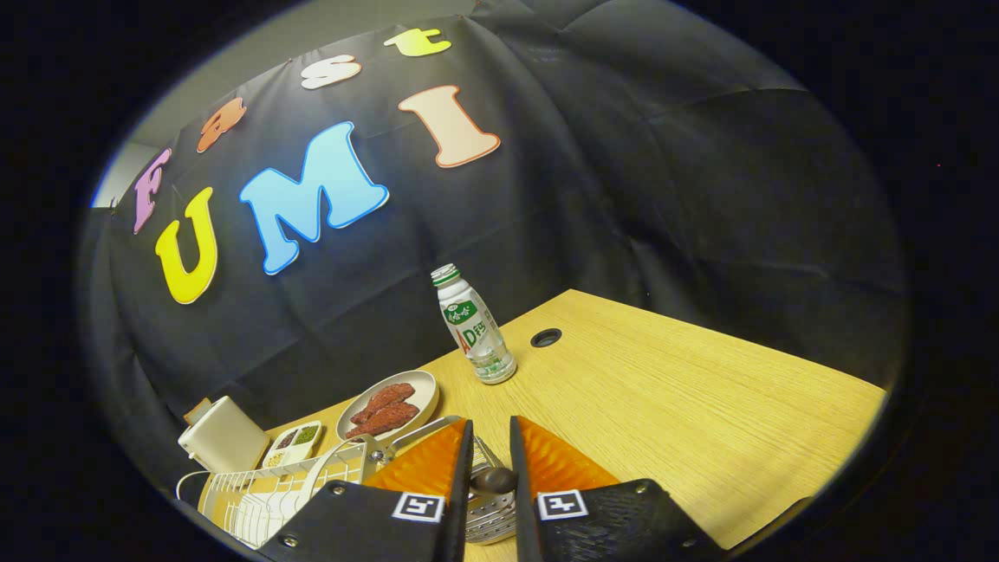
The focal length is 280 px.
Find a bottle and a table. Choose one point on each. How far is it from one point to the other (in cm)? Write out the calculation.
Bottle: at (474, 326), depth ≈ 34.7 cm
Table: at (693, 419), depth ≈ 17.8 cm
Offset in the image plane ≈ 21.0 cm
Depth offset = 34.7 - 17.8 = 16.9 cm
Total distance = √(offset in the image plane² + depth offset²) = √(21.0² + 16.9²) = 27.0 cm
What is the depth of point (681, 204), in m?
0.453
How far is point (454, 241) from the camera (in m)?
0.581
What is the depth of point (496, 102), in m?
0.526
